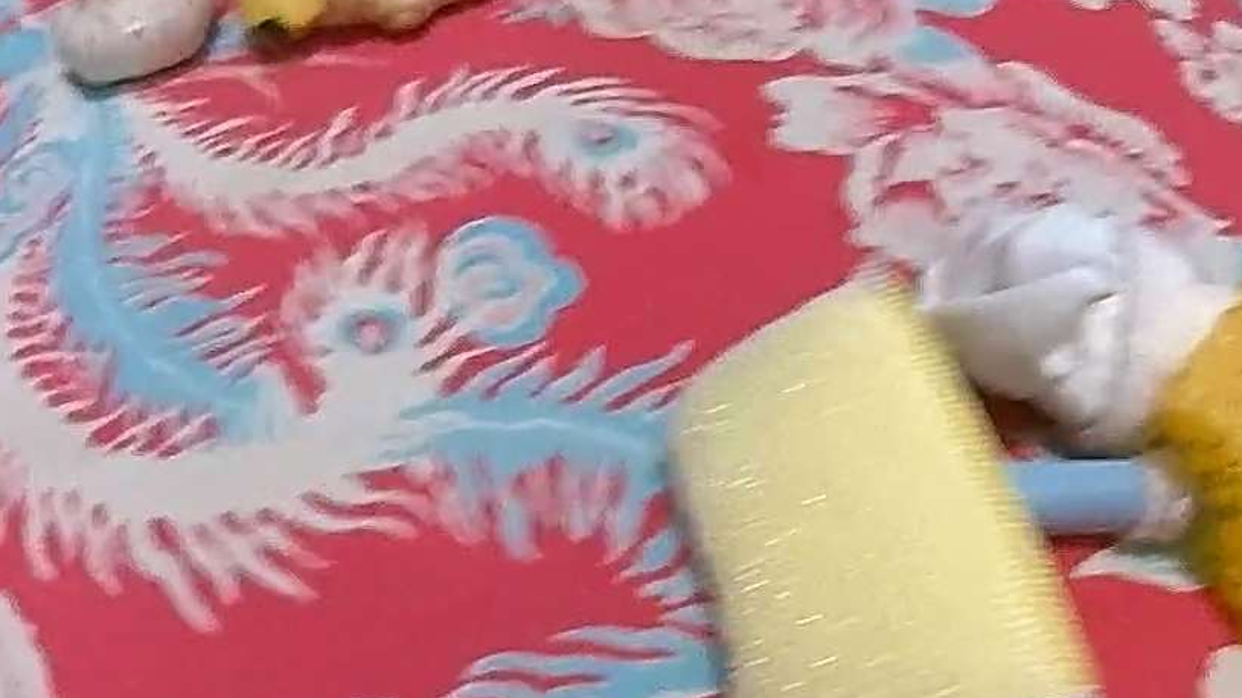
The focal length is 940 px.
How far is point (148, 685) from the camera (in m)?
0.143
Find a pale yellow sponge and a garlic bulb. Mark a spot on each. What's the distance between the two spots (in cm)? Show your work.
Pale yellow sponge: pixel (889, 592), depth ≈ 14.3 cm
Garlic bulb: pixel (134, 12), depth ≈ 20.9 cm
Gap in the image plane ≈ 24.5 cm
Depth gap = 20.9 − 14.3 = 6.6 cm
Straight-line distance = √(gap in the image plane² + depth gap²) = √(24.5² + 6.6²) = 25.4 cm
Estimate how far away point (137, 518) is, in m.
0.159
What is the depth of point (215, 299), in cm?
18.9
